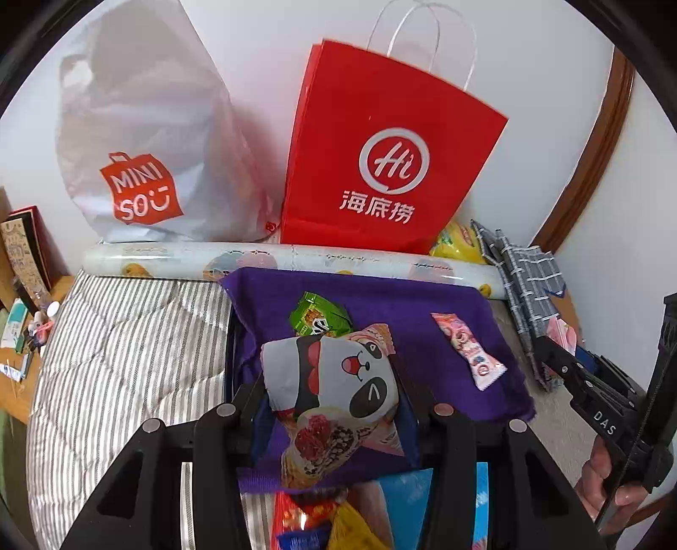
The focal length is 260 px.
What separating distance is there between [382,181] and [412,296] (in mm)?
147

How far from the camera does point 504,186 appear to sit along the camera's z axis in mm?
434

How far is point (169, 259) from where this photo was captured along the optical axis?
240 mm

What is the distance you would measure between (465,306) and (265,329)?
27.0 centimetres

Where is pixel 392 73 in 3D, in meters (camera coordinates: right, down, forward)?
(0.057, -0.213, 0.180)

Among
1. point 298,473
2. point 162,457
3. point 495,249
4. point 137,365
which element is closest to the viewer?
point 162,457

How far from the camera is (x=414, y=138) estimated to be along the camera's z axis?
0.777ft

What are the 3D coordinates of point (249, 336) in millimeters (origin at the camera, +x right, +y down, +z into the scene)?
(-76, 39, 226)

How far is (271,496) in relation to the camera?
156 mm

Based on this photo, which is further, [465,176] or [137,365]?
[465,176]

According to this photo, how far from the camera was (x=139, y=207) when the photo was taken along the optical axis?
0.209 m

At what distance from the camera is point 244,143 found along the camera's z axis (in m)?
0.262

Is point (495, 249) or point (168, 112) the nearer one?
point (168, 112)

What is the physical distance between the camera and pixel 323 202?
297 millimetres

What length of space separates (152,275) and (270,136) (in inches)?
9.59

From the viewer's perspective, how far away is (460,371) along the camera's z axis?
275 millimetres

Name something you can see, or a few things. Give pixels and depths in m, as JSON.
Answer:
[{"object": "green packet", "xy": [318, 315], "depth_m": 0.219}, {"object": "purple cloth", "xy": [381, 305], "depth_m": 0.310}, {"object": "pink candy", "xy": [468, 349], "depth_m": 0.275}]

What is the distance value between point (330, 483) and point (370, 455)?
5.4cm
